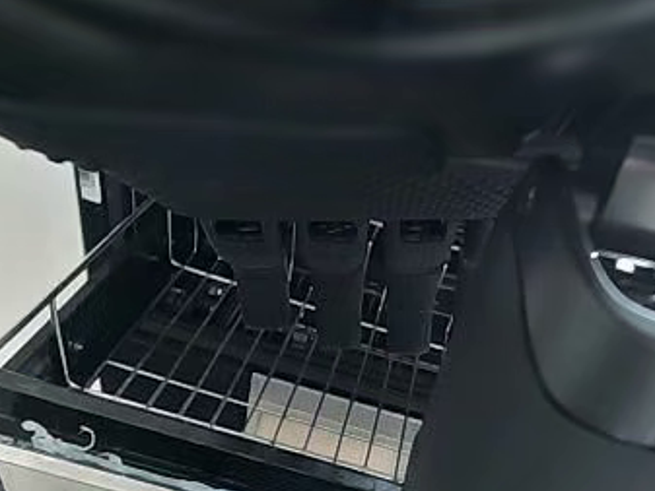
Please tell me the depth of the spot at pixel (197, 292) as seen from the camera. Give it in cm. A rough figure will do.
Around 51 cm.
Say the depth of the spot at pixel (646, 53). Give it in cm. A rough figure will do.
Around 5 cm.
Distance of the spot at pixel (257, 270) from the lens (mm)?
Around 140 mm.
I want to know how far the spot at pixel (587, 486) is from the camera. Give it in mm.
Around 59 mm.
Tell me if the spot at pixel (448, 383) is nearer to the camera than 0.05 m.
No.
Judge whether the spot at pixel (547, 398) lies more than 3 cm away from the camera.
Yes.
